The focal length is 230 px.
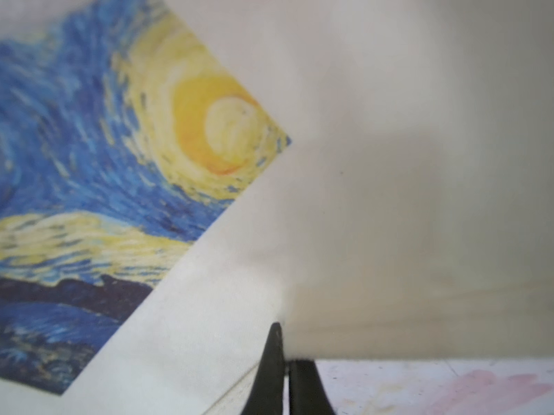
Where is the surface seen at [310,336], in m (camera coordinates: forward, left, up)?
(0.124, -0.018, -0.063)

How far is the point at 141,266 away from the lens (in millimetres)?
85

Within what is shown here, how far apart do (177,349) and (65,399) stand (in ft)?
0.185

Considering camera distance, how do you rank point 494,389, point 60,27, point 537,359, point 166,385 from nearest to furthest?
point 60,27
point 166,385
point 537,359
point 494,389

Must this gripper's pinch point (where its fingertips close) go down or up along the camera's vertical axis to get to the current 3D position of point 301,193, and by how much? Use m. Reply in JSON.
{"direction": "up", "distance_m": 0.053}

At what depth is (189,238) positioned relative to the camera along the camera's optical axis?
83 millimetres

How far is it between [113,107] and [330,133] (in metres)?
0.058

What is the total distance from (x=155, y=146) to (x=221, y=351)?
99 millimetres

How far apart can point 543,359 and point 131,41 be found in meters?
0.279

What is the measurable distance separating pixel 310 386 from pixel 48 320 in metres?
0.099

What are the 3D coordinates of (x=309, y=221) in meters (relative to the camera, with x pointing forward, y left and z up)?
(0.088, -0.012, -0.005)

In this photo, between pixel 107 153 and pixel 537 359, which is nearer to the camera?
pixel 107 153

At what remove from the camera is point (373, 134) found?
0.231 feet

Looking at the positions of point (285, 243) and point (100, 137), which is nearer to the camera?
point (100, 137)

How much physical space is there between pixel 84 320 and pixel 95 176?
2.36 inches

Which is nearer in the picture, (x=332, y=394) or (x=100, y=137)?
(x=100, y=137)

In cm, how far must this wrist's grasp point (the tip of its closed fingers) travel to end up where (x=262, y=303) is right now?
1.7

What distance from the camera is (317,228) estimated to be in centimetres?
9.0

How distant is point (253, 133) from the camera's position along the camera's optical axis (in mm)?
67

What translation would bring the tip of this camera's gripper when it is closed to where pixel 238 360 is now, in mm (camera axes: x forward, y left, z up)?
(28, 23, -26)

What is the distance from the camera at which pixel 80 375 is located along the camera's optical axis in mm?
108

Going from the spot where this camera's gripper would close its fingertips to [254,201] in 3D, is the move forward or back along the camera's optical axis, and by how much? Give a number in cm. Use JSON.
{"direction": "back", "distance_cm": 1.7}

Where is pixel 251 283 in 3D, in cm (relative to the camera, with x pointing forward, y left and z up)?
(10.0, 1.1, -3.0)

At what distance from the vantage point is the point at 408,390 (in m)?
0.181

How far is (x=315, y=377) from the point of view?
0.067m

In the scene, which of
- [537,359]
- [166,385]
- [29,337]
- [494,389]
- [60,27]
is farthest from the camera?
[494,389]

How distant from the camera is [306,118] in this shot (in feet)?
0.218
